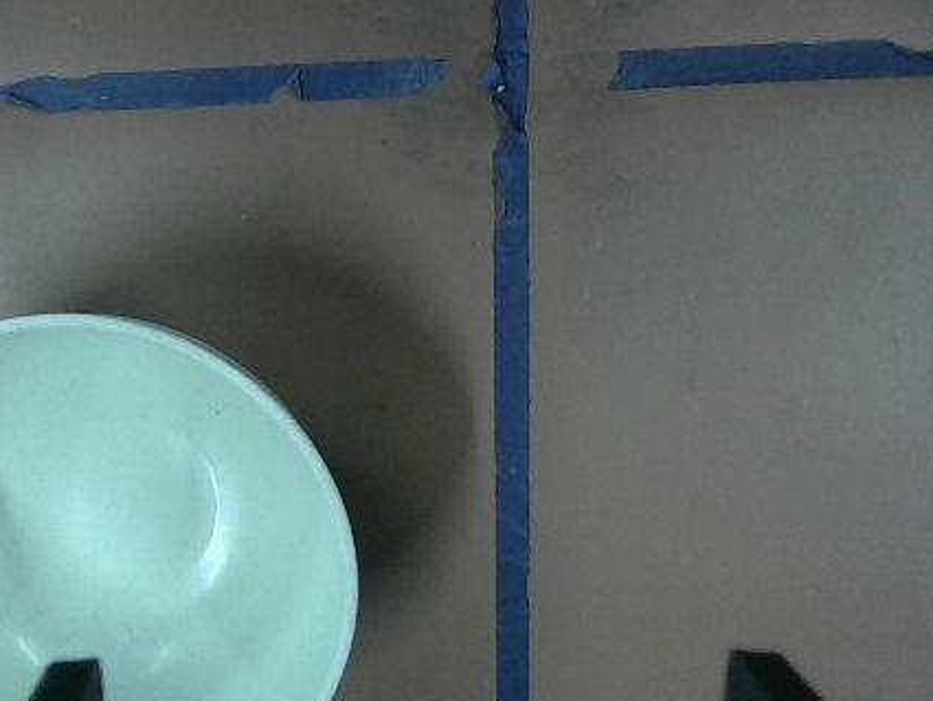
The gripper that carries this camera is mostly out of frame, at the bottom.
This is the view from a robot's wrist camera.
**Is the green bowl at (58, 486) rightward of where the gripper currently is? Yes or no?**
no

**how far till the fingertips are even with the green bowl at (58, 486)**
13 centimetres forward.

